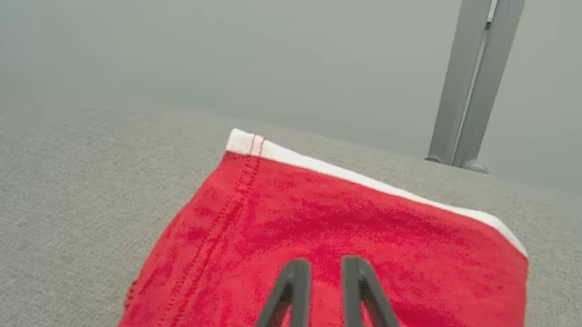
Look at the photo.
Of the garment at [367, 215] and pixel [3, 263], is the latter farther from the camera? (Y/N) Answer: Y.
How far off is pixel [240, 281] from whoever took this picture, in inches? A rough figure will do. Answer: 7 in.
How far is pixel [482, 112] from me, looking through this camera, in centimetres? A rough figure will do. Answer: 64 cm.
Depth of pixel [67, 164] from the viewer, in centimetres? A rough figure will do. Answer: 36 cm.
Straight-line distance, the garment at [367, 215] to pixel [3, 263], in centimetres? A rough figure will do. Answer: 20 cm.
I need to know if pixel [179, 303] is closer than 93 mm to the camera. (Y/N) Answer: N.
